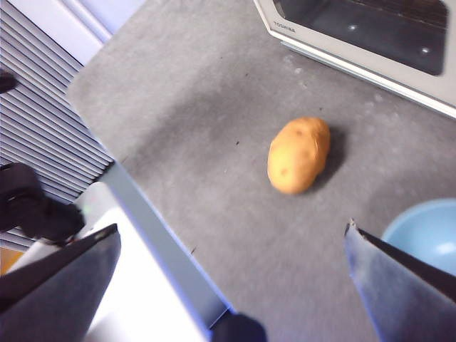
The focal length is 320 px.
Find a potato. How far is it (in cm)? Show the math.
Location: (299, 154)
Edge pixels: (298, 117), (298, 193)
Size in pixels = 193 - 117 = 76 px
Real size: about 8.8 cm
Depth = focal length * real size / size in pixels = 320 * 8.8 / 76 = 37.1 cm
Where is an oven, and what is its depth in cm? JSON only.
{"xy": [371, 28], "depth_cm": 32.1}
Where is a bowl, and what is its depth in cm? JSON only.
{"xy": [428, 231], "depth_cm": 29.2}
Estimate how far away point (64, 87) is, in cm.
137.5
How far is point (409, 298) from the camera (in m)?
0.093
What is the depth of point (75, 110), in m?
0.692
